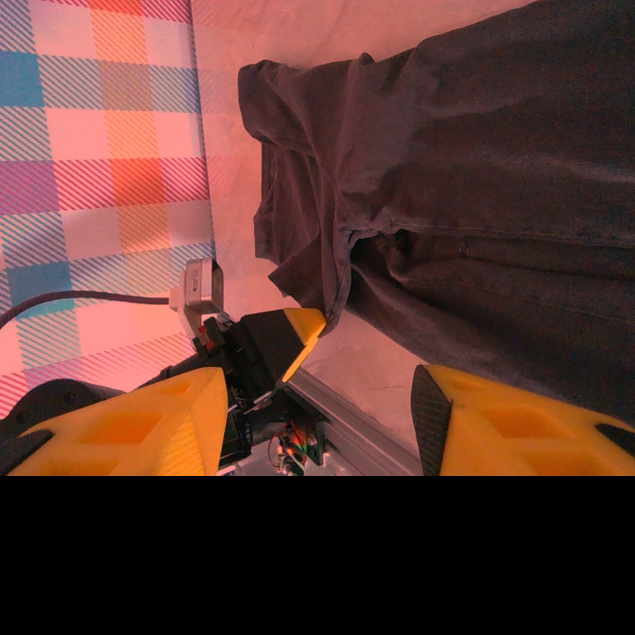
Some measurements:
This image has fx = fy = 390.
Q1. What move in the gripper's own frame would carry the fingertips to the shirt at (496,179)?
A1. 10.5 centimetres to the right; 0.4 centimetres up; 15.2 centimetres forward

